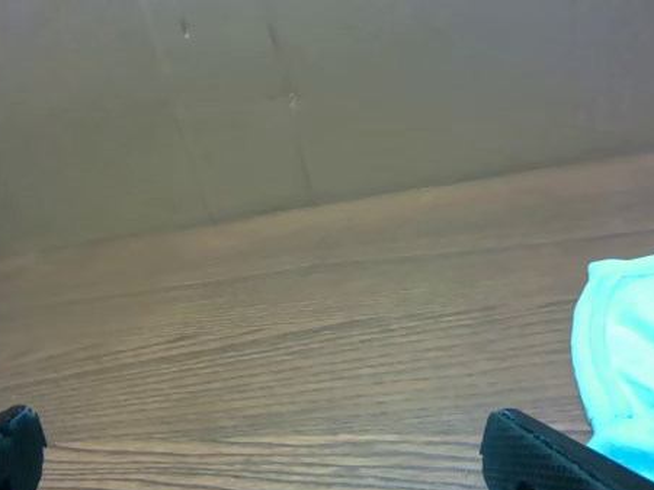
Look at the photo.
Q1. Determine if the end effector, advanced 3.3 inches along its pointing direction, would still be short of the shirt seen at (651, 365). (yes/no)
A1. yes

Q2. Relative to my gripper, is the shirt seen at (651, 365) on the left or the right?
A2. right

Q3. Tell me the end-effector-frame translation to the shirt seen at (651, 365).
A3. right by 9.5 inches, down by 4.3 inches, forward by 6.5 inches

